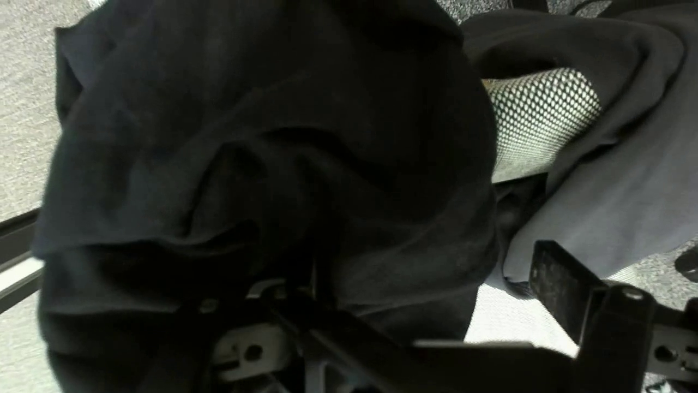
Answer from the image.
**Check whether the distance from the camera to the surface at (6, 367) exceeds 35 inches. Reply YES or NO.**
YES

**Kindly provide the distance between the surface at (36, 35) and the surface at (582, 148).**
Somewhere around 47.6 inches.

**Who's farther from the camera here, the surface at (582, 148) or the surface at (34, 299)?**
That would be the surface at (34, 299).

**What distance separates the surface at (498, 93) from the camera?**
Roughly 6.3 inches.

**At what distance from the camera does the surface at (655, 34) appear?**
Approximately 5.9 inches.

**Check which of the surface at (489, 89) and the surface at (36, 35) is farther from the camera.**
The surface at (36, 35) lies farther out.

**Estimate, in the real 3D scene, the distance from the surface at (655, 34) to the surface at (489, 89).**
Somewhere around 2.4 inches.

